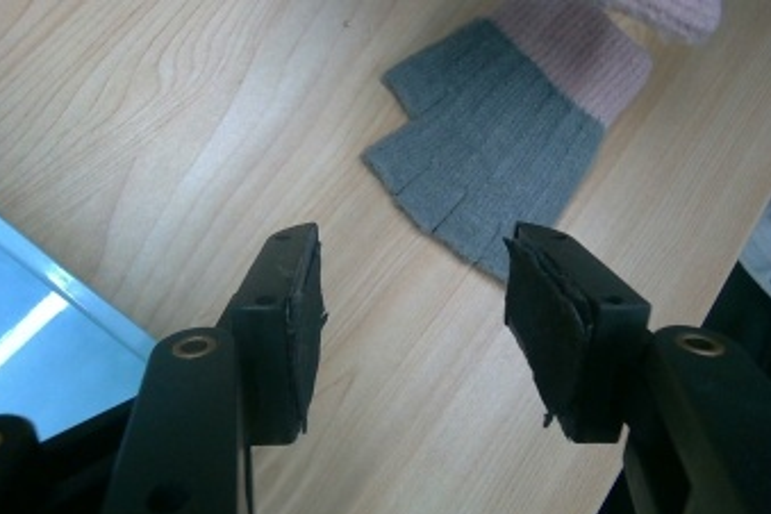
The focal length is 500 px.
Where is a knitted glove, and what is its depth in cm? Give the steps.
Pixel: (515, 94)
Edge pixels: (414, 57), (588, 170)
Size in pixels = sqrt((588 - 414)**2 + (170 - 57)**2) = 207 px
Actual size ~ 10.6 cm
Distance = focal length * actual size / size in pixels = 500 * 10.6 / 207 = 25.6 cm
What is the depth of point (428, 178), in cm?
23.4
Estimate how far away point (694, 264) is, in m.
0.255
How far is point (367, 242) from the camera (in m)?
0.227
